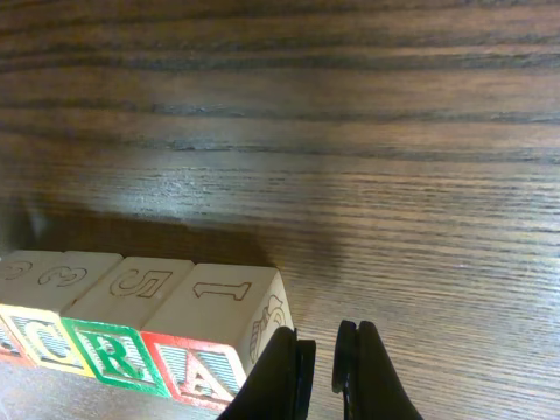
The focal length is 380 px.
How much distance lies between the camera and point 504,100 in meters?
0.071

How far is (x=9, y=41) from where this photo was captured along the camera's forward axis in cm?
10.9

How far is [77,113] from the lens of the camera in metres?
0.113

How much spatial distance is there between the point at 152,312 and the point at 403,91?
0.088 meters

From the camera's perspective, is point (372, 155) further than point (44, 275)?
No

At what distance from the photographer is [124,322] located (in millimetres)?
107

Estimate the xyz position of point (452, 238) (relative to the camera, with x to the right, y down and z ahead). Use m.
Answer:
(0.042, 0.007, 0.090)

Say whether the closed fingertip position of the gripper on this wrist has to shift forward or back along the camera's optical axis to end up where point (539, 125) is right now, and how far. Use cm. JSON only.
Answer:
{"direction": "back", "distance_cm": 2.4}

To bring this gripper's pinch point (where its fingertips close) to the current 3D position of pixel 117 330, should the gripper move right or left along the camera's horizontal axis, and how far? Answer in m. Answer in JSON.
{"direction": "left", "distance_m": 0.050}

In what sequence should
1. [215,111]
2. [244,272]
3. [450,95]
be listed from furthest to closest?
[244,272], [215,111], [450,95]

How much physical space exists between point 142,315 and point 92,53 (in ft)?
0.236

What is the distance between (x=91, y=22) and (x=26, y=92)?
0.037 metres

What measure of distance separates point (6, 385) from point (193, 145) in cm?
25.5

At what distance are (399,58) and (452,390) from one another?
101 mm

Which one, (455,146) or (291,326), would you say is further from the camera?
(291,326)

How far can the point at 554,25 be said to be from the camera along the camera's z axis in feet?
0.206

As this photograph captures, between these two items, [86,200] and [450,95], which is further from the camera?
[86,200]

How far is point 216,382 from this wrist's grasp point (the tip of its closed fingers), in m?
0.026

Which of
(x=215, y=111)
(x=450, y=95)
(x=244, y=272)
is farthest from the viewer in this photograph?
(x=244, y=272)

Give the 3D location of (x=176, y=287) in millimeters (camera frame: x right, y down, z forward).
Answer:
(-31, 24, 117)

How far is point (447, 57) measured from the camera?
71 millimetres

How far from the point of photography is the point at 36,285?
0.429 ft

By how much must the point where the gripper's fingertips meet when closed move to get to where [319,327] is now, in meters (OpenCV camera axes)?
(0.008, 0.004, 0.028)

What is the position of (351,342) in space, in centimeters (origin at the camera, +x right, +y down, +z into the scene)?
(1.5, 2.8, 8.0)

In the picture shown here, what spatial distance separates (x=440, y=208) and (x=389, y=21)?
0.043 m

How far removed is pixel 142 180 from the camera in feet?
0.384

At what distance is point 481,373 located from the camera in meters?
0.108
